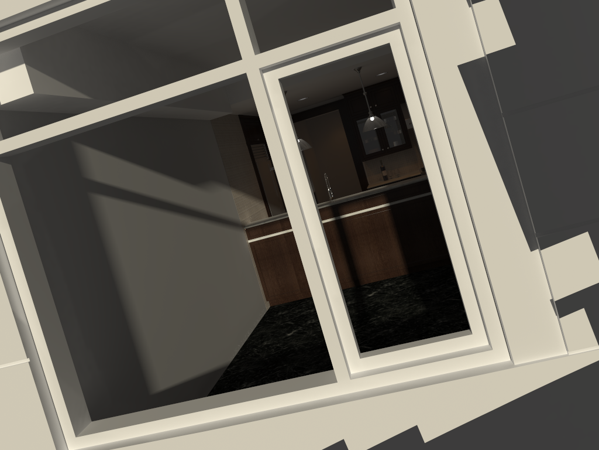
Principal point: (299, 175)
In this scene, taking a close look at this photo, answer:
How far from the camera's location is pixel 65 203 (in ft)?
10.9

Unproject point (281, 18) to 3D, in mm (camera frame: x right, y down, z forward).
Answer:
(-163, -1440, 4724)

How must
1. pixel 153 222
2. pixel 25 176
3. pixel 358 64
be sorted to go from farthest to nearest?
1. pixel 358 64
2. pixel 153 222
3. pixel 25 176

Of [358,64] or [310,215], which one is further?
[358,64]

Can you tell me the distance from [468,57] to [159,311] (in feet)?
9.97

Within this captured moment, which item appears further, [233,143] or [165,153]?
[233,143]

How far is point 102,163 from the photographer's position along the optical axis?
3.86m

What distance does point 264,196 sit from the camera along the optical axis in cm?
777

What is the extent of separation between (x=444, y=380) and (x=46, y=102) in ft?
8.91

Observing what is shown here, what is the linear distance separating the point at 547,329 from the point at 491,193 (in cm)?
65

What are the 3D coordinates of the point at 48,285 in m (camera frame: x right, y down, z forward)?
(-1.39, 0.60, 2.86)

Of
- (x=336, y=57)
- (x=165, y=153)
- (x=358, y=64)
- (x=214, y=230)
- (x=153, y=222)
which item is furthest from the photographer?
(x=358, y=64)

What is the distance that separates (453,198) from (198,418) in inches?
65.9

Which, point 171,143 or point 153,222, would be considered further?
point 171,143

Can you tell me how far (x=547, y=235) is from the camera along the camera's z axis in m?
2.20

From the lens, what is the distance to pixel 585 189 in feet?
7.11

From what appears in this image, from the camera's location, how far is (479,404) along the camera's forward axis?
2302 mm

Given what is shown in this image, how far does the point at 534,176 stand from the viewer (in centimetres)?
219

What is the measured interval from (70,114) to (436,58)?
8.62ft

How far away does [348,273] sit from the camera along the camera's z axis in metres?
6.36

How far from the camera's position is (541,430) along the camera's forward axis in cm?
227

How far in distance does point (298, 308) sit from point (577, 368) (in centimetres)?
423

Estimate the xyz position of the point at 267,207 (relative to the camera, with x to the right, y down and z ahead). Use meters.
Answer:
(-0.48, 0.47, 7.78)
